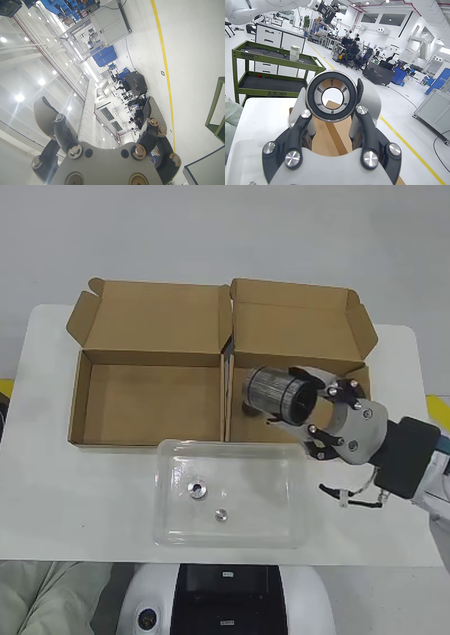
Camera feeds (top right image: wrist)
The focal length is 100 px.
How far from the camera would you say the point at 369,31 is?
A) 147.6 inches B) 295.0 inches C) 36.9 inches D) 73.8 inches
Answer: B
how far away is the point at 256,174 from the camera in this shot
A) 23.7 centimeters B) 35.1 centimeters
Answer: B
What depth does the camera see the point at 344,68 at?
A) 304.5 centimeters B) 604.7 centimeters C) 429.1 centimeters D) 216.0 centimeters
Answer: C
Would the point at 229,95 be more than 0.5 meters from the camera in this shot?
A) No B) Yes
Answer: B
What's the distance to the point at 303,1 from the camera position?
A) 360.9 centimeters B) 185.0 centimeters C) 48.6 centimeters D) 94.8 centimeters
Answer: C
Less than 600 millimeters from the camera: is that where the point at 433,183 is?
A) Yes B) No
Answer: B
